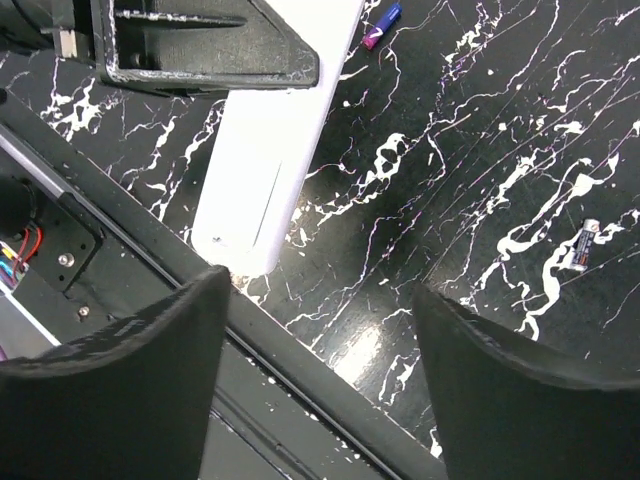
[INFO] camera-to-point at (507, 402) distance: 0.082 meters.
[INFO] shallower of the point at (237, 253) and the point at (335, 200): The point at (237, 253).
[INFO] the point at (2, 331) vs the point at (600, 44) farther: The point at (2, 331).
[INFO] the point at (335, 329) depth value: 0.351 meters.
